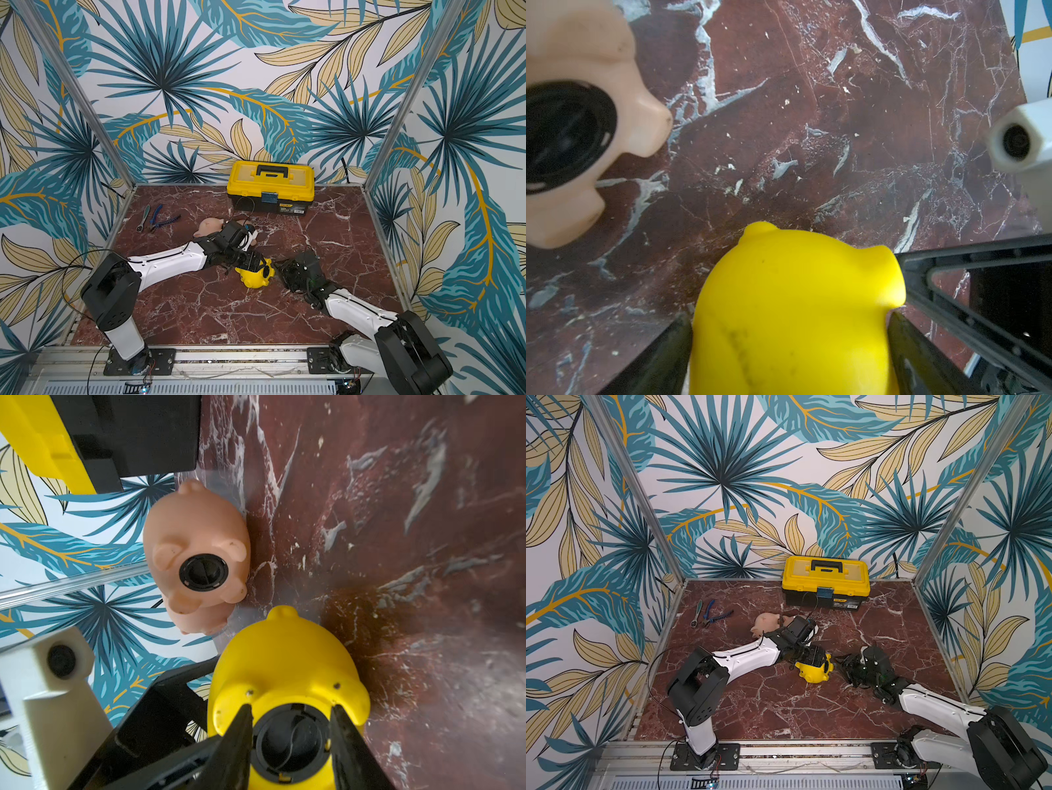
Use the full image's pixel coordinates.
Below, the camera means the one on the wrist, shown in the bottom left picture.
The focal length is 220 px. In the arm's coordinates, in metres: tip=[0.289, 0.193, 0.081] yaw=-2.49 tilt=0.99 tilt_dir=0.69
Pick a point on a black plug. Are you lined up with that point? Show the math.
Black plug: pixel (290, 739)
Going straight down, the gripper lands at: (330, 690)
Offset right in the image ≈ -0.006 m
Offset up in the image ≈ -0.029 m
Image right, in the arm's axes = (cos(yaw), sin(yaw)) = (cos(-2.49), sin(-2.49)) = (-0.795, -0.606)
Image up, in the arm's axes = (-sin(yaw), cos(yaw)) = (0.606, -0.795)
Move = offset right × image right + offset up × image up = -0.006 × (-0.795, -0.606) + (-0.029) × (0.606, -0.795) = (-0.013, 0.027) m
Target = tip + move = (0.289, 0.193) + (-0.013, 0.027) = (0.276, 0.220) m
Length of the move = √((-0.013)² + 0.027²) = 0.030 m
Lined up (within 0.02 m)? 0.030 ≥ 0.02, so no
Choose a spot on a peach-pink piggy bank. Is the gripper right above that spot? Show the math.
Peach-pink piggy bank: pixel (198, 532)
Going straight down, the gripper lands at: (330, 690)
Offset right in the image ≈ -0.149 m
Offset up in the image ≈ 0.040 m
Image right, in the arm's axes = (cos(yaw), sin(yaw)) = (cos(-2.49), sin(-2.49)) = (-0.795, -0.606)
Image up, in the arm's axes = (-sin(yaw), cos(yaw)) = (0.606, -0.795)
Move = offset right × image right + offset up × image up = -0.149 × (-0.795, -0.606) + 0.040 × (0.606, -0.795) = (0.143, 0.058) m
Target = tip + move = (0.289, 0.193) + (0.143, 0.058) = (0.432, 0.251) m
Length of the move = √(0.143² + 0.058²) = 0.154 m
Lined up (within 0.02 m)? 0.154 ≥ 0.02, so no
